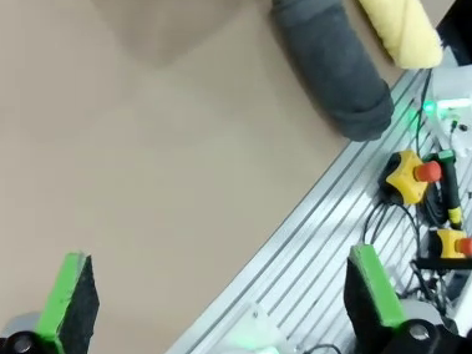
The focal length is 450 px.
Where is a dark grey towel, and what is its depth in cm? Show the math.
Location: (326, 47)
Endpoints: (304, 76), (362, 47)
Apparent size = √((362 - 304)² + (76 - 47)²) = 65 px
Actual size ≈ 7.7 cm
Depth = focal length · actual size / apparent size = 450 · 7.7 / 65 = 53.3 cm
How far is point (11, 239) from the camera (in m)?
0.346
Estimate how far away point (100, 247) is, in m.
0.385
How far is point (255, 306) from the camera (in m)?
0.629
